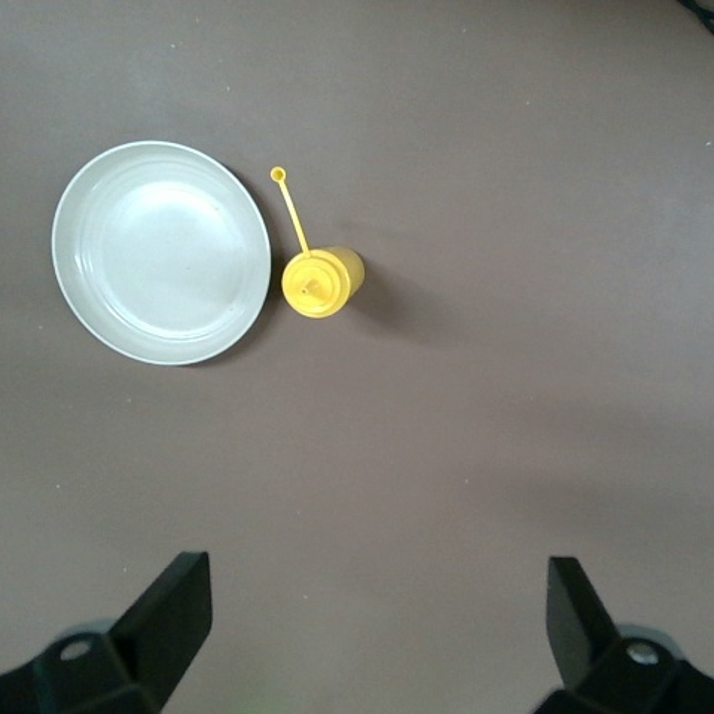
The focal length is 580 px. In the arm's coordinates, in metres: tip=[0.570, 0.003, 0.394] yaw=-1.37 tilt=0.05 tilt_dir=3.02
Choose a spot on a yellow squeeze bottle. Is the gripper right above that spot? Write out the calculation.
Yellow squeeze bottle: pixel (323, 275)
Where the gripper would land: (413, 353)
Offset right in the picture ≈ -0.058 m
Offset up in the picture ≈ 0.078 m
Picture right, in the arm's axes = (cos(yaw), sin(yaw)) = (cos(-1.37), sin(-1.37)) = (0.199, -0.980)
Picture up, in the arm's axes = (-sin(yaw), cos(yaw)) = (0.980, 0.199)
Move = offset right · picture right + offset up · picture up = -0.058 · (0.199, -0.980) + 0.078 · (0.980, 0.199) = (0.065, 0.072) m
Target = tip + move = (0.570, 0.003) + (0.065, 0.072) = (0.635, 0.075) m
Distance to move = √(0.065² + 0.072²) = 0.097 m
Lined up (within 0.02 m)? 0.097 ≥ 0.02, so no
